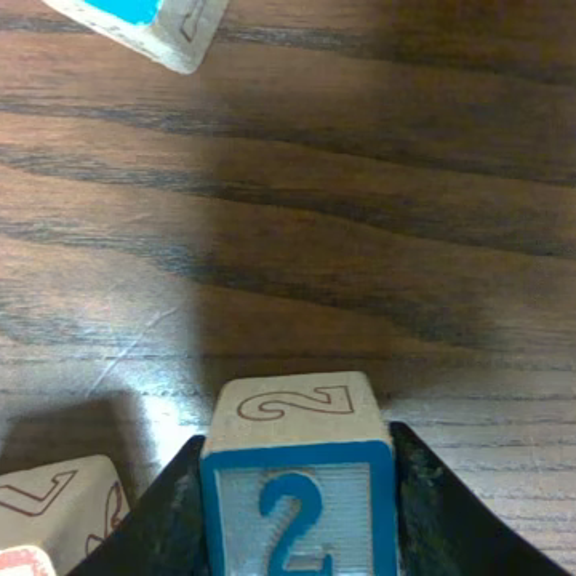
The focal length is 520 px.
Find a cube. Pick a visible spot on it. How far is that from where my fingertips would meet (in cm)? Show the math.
Where the fingertips would meet: at (283, 476), depth ≈ 9.5 cm
Cube: at (298, 479), depth ≈ 8.0 cm
Ahead = object depth - fingertip depth = 8.0 - 9.5 = -1.5 cm
Right of the fingertips ≈ 0.2 cm
Down from the fingertips ≈ -0.5 cm
Distance = √(ahead² + right² + down²) = √((-1.5)² + 0.2² + (-0.5)²) = 1.6 cm
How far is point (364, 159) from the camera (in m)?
0.10
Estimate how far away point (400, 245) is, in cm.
10.2
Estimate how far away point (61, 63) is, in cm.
9.8
